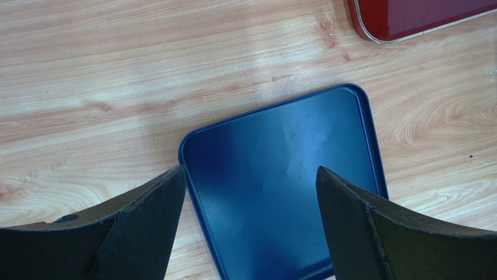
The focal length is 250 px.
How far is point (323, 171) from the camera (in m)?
0.14
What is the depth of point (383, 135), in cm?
26.3
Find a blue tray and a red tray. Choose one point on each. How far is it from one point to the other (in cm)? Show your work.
Blue tray: at (252, 156), depth: about 23.9 cm
Red tray: at (390, 20), depth: about 24.5 cm
Difference in the image plane: about 18.9 cm
Depth difference = 24.5 - 23.9 = 0.6 cm
Distance = sqrt(difference in the image plane^2 + depth difference^2) = sqrt(18.9^2 + 0.6^2) = 18.9 cm
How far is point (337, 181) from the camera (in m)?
0.12
